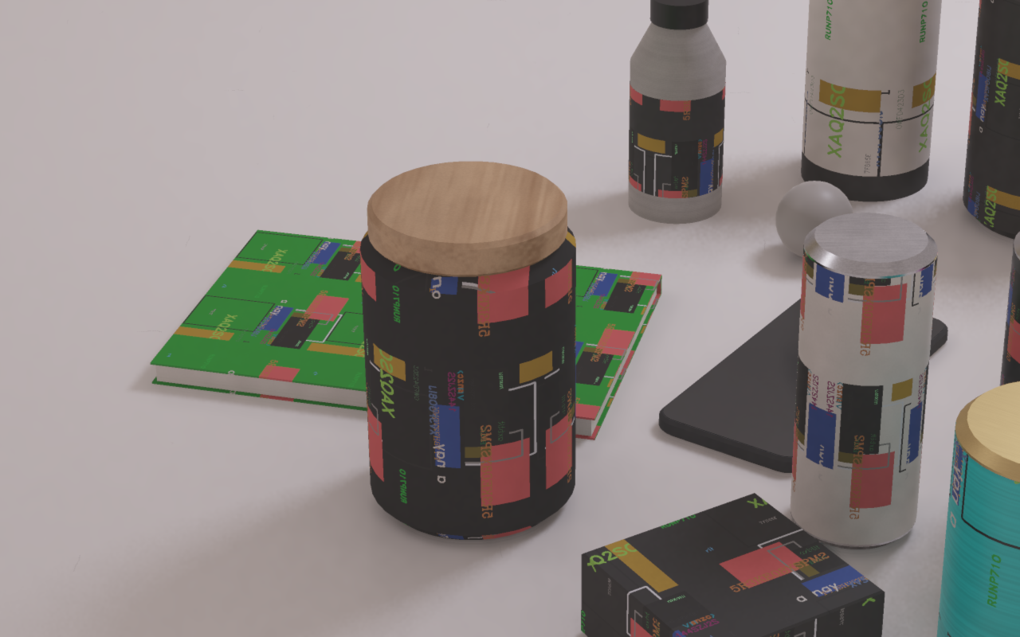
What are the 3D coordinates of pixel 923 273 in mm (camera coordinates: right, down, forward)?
(163, -18, 962)

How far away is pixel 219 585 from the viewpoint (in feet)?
3.283

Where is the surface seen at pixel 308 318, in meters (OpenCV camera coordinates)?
(-0.097, 0.000, 1.179)

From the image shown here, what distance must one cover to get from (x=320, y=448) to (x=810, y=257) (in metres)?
0.253

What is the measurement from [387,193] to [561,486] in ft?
0.477

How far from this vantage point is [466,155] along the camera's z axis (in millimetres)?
1372

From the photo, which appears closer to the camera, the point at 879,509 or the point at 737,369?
the point at 879,509

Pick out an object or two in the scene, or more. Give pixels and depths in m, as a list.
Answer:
- jar [469, 349]: 0.978 m
- ball [808, 211]: 1.231 m

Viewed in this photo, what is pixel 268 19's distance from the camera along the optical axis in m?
1.560

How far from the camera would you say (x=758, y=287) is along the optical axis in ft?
4.026

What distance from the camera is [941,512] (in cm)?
104.3

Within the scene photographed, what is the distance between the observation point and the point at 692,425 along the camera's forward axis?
1093 mm

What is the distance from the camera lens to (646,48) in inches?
49.69

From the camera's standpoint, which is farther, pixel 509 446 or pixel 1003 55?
pixel 1003 55

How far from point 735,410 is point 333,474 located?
18.4 centimetres

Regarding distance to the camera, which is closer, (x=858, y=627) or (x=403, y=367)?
(x=858, y=627)

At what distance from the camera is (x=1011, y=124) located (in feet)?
4.066

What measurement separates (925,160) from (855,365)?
37.3cm
